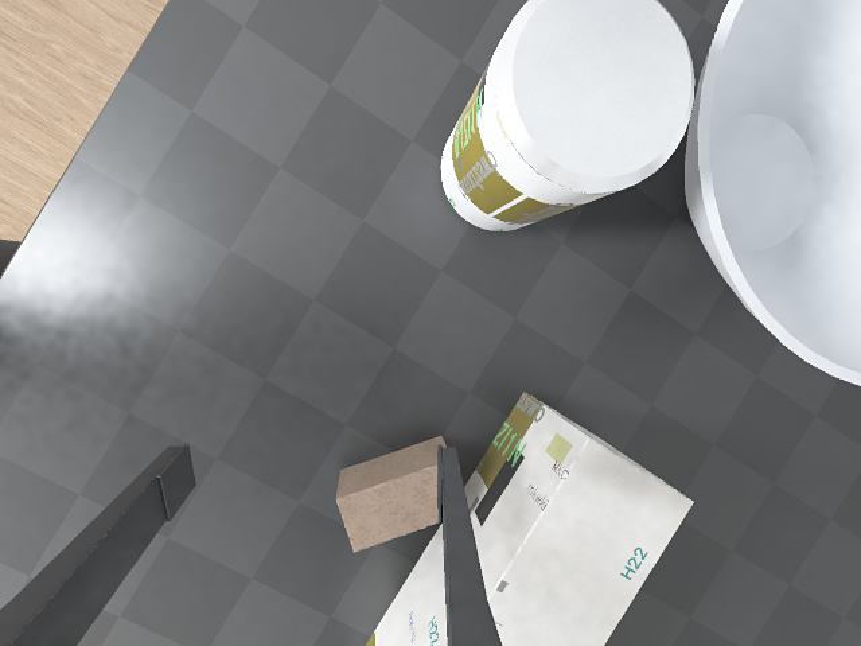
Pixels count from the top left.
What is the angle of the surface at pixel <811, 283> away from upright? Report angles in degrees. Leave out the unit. 35
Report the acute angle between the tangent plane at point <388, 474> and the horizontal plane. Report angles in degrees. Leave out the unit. 89
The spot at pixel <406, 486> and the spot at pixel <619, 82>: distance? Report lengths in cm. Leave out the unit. 19.2
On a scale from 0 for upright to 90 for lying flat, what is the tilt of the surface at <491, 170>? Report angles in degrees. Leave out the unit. 0
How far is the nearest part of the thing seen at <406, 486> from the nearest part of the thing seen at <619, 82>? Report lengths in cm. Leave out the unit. 12.0
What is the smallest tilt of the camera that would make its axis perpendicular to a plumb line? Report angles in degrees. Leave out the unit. 81
